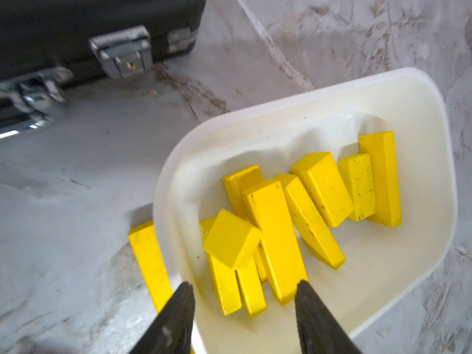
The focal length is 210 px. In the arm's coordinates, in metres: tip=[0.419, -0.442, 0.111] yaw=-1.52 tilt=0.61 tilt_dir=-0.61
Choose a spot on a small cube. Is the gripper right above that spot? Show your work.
Small cube: at (231, 236)
Going straight down, the gripper lands at: (218, 255)
Error right in the image ≈ 0.009 m
Error up in the image ≈ 0.012 m
Image right, in the arm's axes = (cos(yaw), sin(yaw)) = (cos(-1.52), sin(-1.52)) = (0.051, -0.999)
Image up, in the arm's axes = (-sin(yaw), cos(yaw)) = (0.999, 0.051)
Move = error right × image right + error up × image up = 0.009 × (0.051, -0.999) + 0.012 × (0.999, 0.051) = (0.012, -0.008) m
New position = tip + move = (0.419, -0.442) + (0.012, -0.008) = (0.431, -0.450) m
Length of the move = √(0.012² + (-0.008)²) = 0.014 m
Lined up (within 0.02 m)? 0.014 < 0.02, so yes
